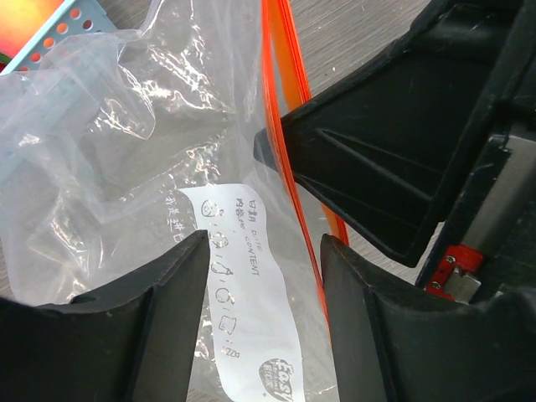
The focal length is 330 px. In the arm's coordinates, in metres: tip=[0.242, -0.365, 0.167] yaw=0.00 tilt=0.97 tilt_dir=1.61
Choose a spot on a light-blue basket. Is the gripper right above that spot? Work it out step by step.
Light-blue basket: at (75, 17)
Spot straight below the gripper: (272, 236)
Gap right in the image ≈ -0.149 m
Gap up in the image ≈ 0.163 m
Image right, in the arm's axes = (cos(yaw), sin(yaw)) = (cos(0.00), sin(0.00)) = (1.000, 0.000)
Image up, in the arm's axes = (-sin(yaw), cos(yaw)) = (0.000, 1.000)
Move = gap right · image right + gap up · image up = -0.149 · (1.000, 0.000) + 0.163 · (0.000, 1.000) = (-0.149, 0.163) m
Target = tip + move = (0.242, -0.365) + (-0.149, 0.163) = (0.093, -0.202) m
Distance to move = √((-0.149)² + 0.163²) = 0.221 m
Lined up (within 0.02 m)? 0.221 ≥ 0.02, so no
